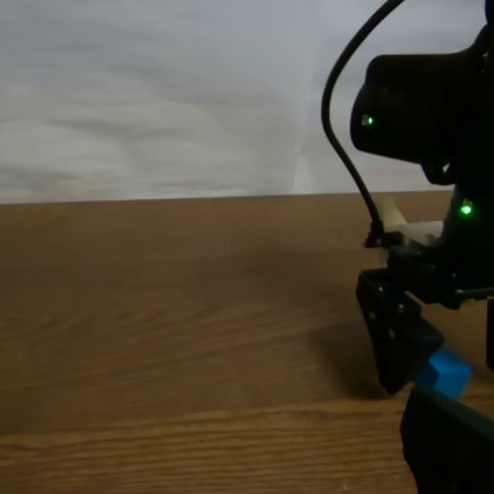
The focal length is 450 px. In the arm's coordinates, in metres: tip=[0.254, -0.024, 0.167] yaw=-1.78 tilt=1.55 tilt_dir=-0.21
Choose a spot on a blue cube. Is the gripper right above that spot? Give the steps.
Blue cube: at (445, 375)
Spot straight below the gripper: below the picture
Error right in the picture ≈ 0.180 m
Error up in the picture ≈ 0.180 m
Picture right, in the arm's axes = (cos(yaw), sin(yaw)) = (cos(-1.78), sin(-1.78)) = (-0.208, -0.978)
Picture up, in the arm's axes = (-sin(yaw), cos(yaw)) = (0.978, -0.208)
Move = error right × picture right + error up × picture up = 0.180 × (-0.208, -0.978) + 0.180 × (0.978, -0.208) = (0.139, -0.213) m
Target = tip + move = (0.254, -0.024) + (0.139, -0.213) = (0.393, -0.237) m
Distance to move = √(0.139² + (-0.213)²) = 0.254 m
Lined up (within 0.02 m)? 0.254 ≥ 0.02, so no
